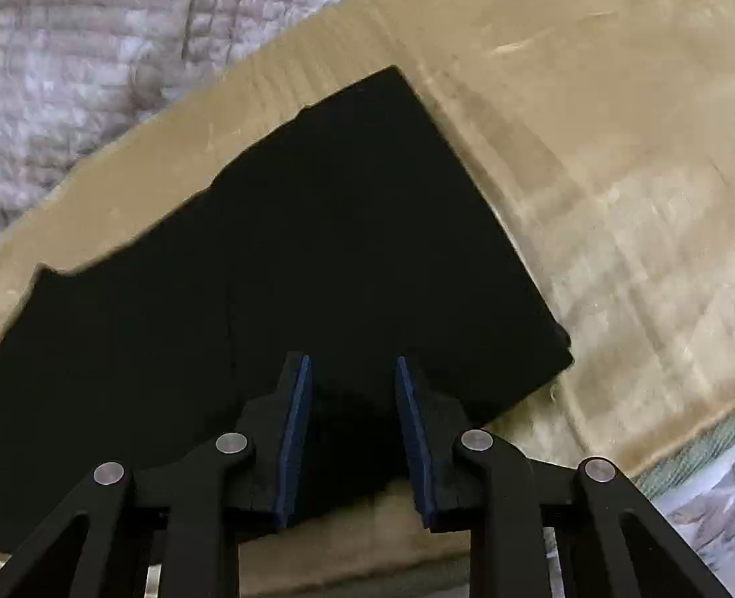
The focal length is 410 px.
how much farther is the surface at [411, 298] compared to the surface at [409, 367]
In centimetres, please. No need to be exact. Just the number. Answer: 3
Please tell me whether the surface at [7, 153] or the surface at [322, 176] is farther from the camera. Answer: surface at [7, 153]
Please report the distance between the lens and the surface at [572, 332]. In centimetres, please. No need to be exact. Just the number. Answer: 13
